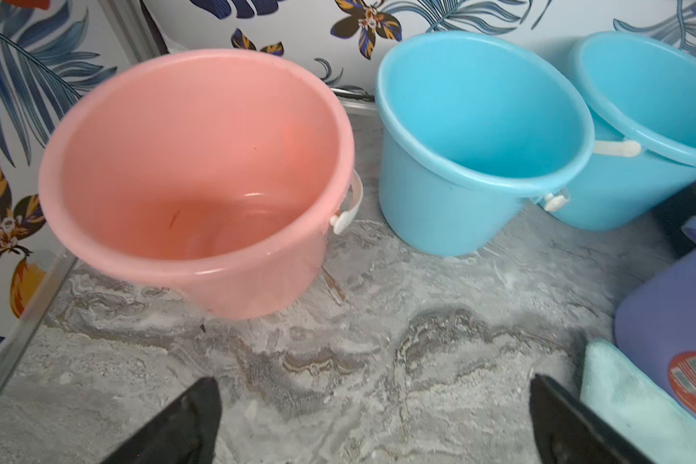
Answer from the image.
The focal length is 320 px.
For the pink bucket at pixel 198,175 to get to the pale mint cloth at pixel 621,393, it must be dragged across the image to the right.
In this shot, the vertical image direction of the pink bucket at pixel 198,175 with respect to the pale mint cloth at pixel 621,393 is up.
